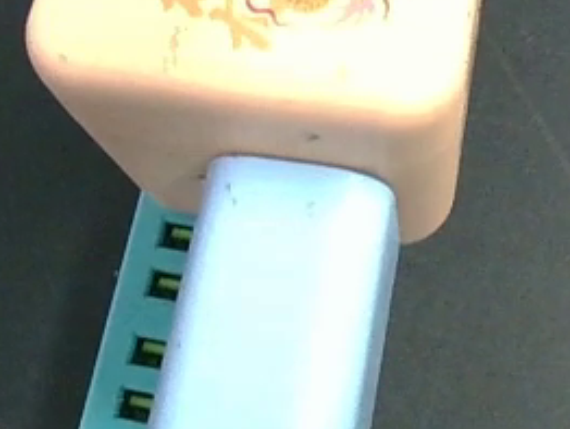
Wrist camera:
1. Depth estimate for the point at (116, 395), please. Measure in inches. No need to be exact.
Approximately 6 inches.
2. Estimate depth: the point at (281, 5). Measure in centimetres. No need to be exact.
Its depth is about 11 centimetres.
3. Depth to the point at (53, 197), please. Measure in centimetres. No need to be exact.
The point at (53, 197) sits about 20 centimetres away.
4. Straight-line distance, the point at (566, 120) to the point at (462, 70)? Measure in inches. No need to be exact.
Around 4 inches, point to point.
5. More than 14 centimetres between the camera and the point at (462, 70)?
no
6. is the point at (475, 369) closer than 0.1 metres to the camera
no
